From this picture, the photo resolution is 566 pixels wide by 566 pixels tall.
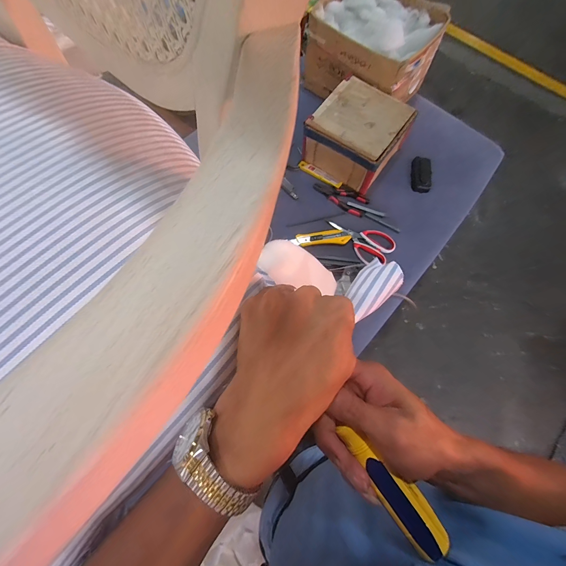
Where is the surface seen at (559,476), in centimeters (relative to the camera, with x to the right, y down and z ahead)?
(26.5, 18.5, 27.6)

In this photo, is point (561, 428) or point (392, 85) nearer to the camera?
point (392, 85)

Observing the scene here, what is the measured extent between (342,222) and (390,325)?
845 millimetres

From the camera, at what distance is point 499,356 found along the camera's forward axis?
1397mm

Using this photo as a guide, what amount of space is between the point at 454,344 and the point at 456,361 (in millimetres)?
80

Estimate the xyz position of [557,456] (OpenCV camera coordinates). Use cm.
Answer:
(120.4, 76.2, 126.3)

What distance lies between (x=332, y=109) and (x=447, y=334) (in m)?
1.182

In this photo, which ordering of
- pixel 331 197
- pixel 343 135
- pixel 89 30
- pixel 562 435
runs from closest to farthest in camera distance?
pixel 89 30 → pixel 343 135 → pixel 331 197 → pixel 562 435

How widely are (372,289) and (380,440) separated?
113 millimetres

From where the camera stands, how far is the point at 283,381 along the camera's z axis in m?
0.174

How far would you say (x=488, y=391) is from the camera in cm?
135.7

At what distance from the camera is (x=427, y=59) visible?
806mm

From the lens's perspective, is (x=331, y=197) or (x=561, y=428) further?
(x=561, y=428)

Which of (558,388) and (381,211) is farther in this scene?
(558,388)

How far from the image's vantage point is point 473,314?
148.3cm

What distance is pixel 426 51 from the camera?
2.507ft

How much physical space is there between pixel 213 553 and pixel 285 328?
1.395 metres

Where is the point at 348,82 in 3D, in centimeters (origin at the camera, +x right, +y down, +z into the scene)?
(17.6, -53.6, 77.1)

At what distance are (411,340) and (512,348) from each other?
49.7 cm

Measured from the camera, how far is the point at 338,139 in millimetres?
705

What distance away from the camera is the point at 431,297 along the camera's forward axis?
4.790ft

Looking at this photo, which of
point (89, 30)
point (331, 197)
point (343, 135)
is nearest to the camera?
point (89, 30)

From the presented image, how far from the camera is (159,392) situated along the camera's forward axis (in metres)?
0.193
